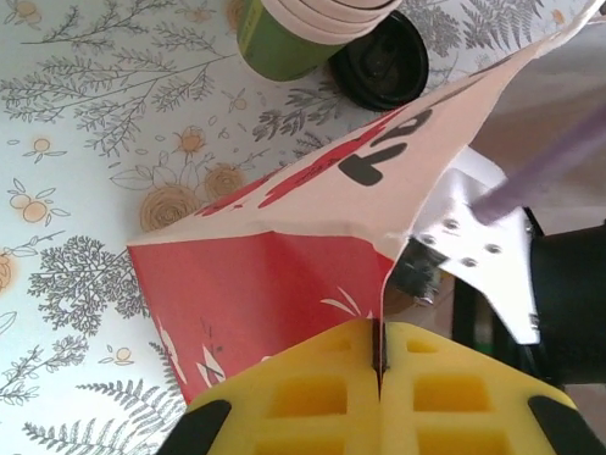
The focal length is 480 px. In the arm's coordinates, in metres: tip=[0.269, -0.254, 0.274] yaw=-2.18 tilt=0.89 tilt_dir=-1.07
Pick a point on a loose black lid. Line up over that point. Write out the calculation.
Loose black lid: pixel (381, 61)
Going straight down, the gripper lands at: (292, 340)
Gap right in the picture ~ 0.135 m
Gap up in the picture ~ 0.225 m
Picture right, in the arm's axes = (cos(yaw), sin(yaw)) = (cos(-2.18), sin(-2.18)) = (-0.572, -0.820)
Picture up, in the arm's axes = (-sin(yaw), cos(yaw)) = (0.820, -0.572)
Move = gap right * picture right + gap up * picture up = 0.135 * (-0.572, -0.820) + 0.225 * (0.820, -0.572) = (0.107, -0.239) m
Target = tip + move = (0.269, -0.254) + (0.107, -0.239) = (0.376, -0.493) m
Distance to move = sqrt(0.107**2 + (-0.239)**2) = 0.262 m
Lined up before the move (within 0.02 m)? 0.262 >= 0.02, so no
